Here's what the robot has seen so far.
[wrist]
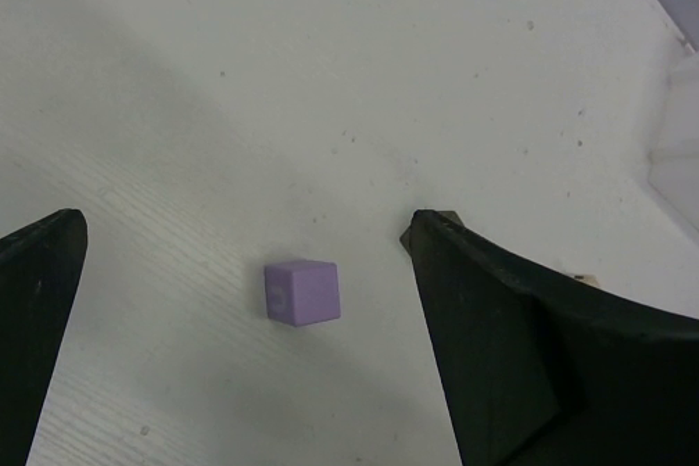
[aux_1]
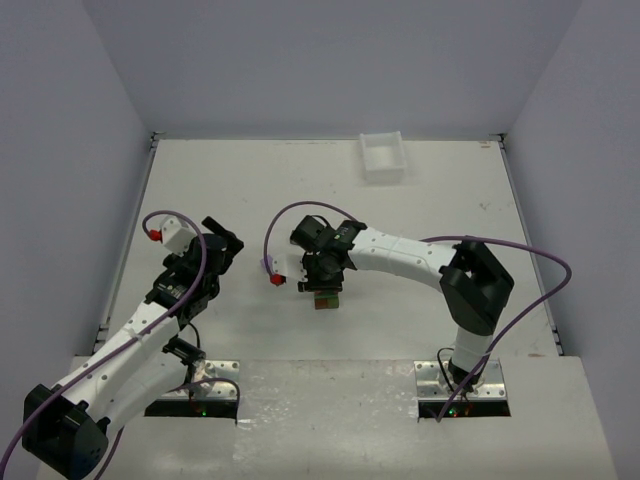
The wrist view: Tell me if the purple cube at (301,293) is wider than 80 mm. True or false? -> false
